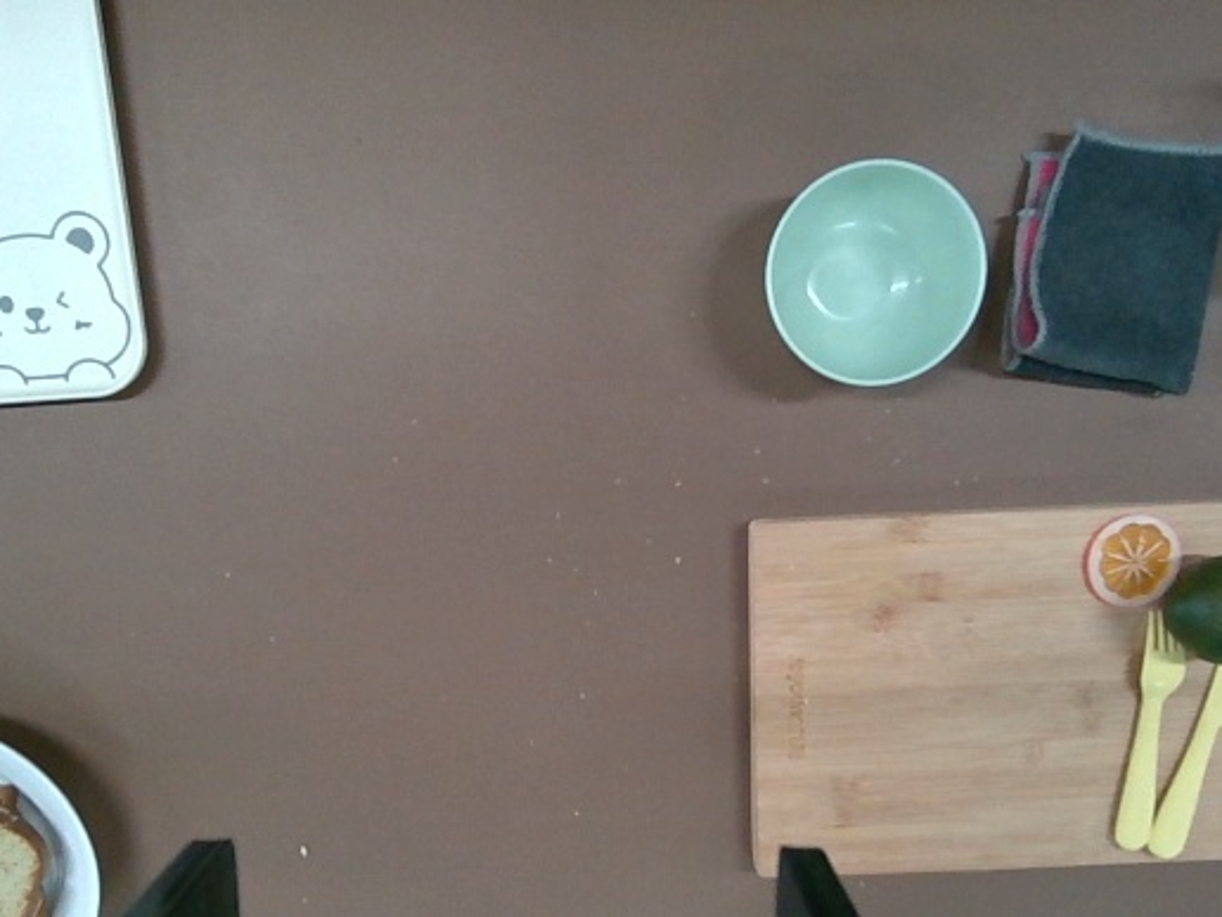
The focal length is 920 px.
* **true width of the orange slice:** 6 centimetres
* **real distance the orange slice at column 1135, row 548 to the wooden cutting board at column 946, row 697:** 14 centimetres
